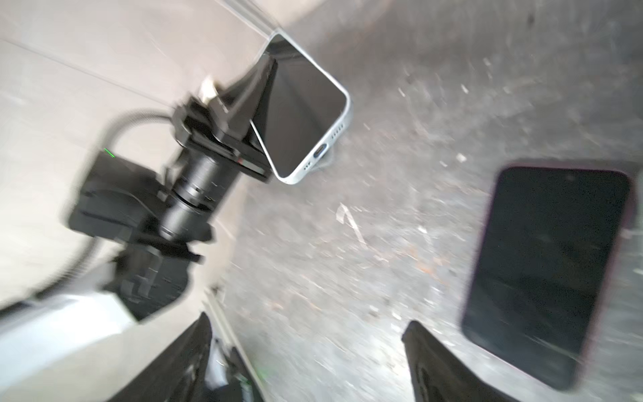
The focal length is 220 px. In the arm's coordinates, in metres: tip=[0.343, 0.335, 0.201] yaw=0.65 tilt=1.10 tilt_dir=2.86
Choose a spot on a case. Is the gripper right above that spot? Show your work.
Case: at (300, 173)
Spot straight below the gripper: (455, 303)
Error right in the picture ≈ -0.033 m
Error up in the picture ≈ 0.088 m
Picture right, in the arm's axes = (cos(yaw), sin(yaw)) = (cos(0.65), sin(0.65)) = (0.796, 0.605)
Picture up, in the arm's axes = (-sin(yaw), cos(yaw)) = (-0.605, 0.796)
Move = error right × picture right + error up × picture up = -0.033 × (0.796, 0.605) + 0.088 × (-0.605, 0.796) = (-0.080, 0.050) m
Target = tip + move = (0.343, 0.335) + (-0.080, 0.050) = (0.263, 0.385) m
Length of the move = √((-0.080)² + 0.050²) = 0.094 m
Lined up (within 0.02 m)? 0.094 ≥ 0.02, so no
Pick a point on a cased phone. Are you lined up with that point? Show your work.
Cased phone: at (305, 104)
Spot straight below the gripper: (455, 303)
Error right in the picture ≈ -0.028 m
Error up in the picture ≈ 0.142 m
Picture right, in the arm's axes = (cos(yaw), sin(yaw)) = (cos(0.65), sin(0.65)) = (0.796, 0.605)
Picture up, in the arm's axes = (-sin(yaw), cos(yaw)) = (-0.605, 0.796)
Move = error right × picture right + error up × picture up = -0.028 × (0.796, 0.605) + 0.142 × (-0.605, 0.796) = (-0.108, 0.096) m
Target = tip + move = (0.343, 0.335) + (-0.108, 0.096) = (0.235, 0.431) m
Length of the move = √((-0.108)² + 0.096²) = 0.144 m
Lined up (within 0.02 m)? 0.144 ≥ 0.02, so no
